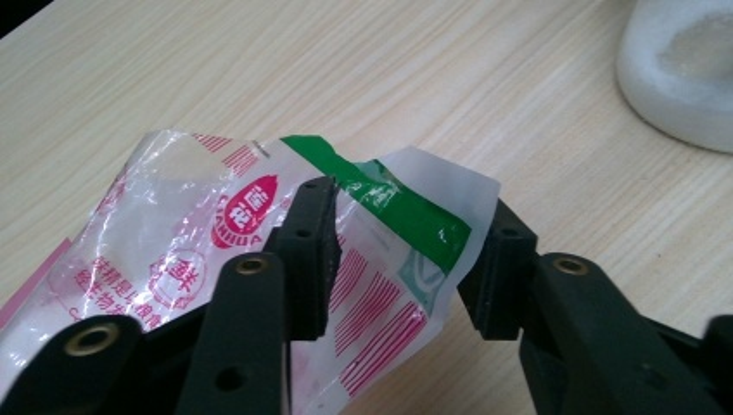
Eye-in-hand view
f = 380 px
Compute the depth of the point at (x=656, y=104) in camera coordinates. 0.140 m
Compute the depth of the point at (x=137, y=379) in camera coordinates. 0.056 m
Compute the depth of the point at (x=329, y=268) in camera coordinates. 0.081 m
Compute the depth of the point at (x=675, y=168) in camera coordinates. 0.130 m
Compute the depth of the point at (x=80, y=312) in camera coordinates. 0.110 m
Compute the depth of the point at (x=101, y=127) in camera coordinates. 0.233 m
